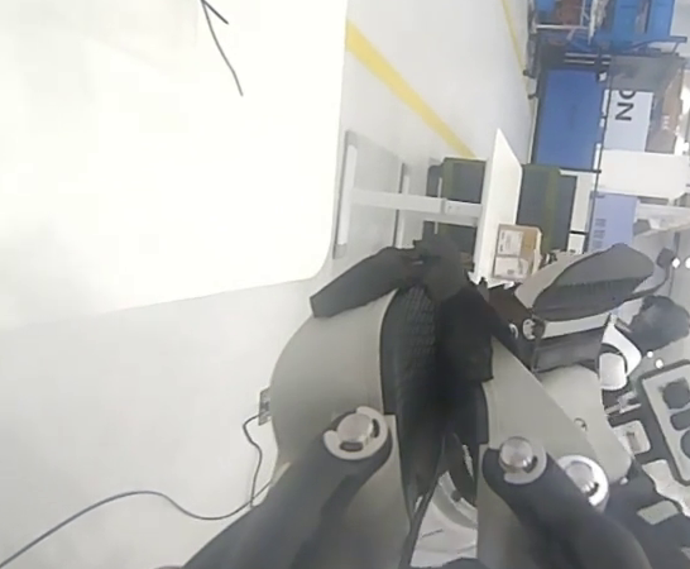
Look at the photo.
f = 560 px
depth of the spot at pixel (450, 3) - 3.2m
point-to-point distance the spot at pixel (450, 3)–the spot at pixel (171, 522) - 3.0m
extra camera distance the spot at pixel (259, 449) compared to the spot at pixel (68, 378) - 0.7m
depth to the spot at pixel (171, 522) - 1.6m
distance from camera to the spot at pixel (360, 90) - 2.3m
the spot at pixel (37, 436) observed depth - 1.2m
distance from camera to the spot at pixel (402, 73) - 2.7m
